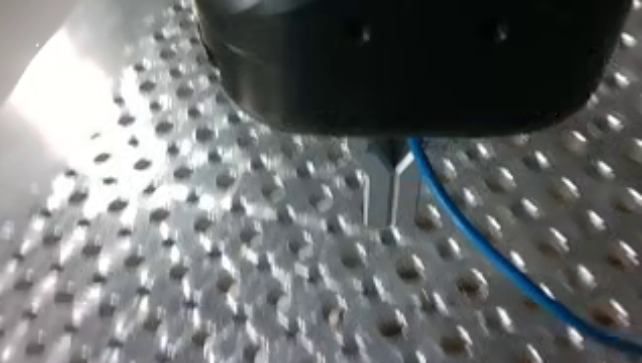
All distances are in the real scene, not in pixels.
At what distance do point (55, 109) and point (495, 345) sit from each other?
0.219 meters

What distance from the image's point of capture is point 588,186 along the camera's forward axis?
7.86 inches

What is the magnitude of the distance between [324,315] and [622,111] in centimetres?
12.5

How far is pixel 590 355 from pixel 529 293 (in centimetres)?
2.3

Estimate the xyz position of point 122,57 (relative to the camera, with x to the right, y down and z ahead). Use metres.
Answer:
(-0.094, -0.059, 0.295)

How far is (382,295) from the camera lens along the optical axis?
0.199 m

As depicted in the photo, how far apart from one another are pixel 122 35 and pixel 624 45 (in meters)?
0.225

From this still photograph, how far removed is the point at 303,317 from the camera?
0.663 ft

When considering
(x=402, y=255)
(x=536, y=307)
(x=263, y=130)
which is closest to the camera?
(x=536, y=307)

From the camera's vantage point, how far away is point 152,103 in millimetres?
274

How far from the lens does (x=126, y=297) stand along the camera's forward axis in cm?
22.4

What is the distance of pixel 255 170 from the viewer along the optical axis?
24.1 centimetres

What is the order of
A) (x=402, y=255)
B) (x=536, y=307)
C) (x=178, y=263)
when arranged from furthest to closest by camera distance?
(x=178, y=263)
(x=402, y=255)
(x=536, y=307)

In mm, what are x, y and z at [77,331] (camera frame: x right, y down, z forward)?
(-86, 53, 221)

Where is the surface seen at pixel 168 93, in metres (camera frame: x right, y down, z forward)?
(-0.067, -0.039, 0.274)

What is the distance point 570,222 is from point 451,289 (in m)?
0.044

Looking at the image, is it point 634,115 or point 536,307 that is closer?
point 536,307

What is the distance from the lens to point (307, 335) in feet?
0.652

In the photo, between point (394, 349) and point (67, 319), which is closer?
point (394, 349)

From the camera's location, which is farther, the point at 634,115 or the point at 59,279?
the point at 59,279

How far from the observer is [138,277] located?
0.228m

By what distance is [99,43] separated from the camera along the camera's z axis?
1.002 ft

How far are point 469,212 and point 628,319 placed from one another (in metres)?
0.058
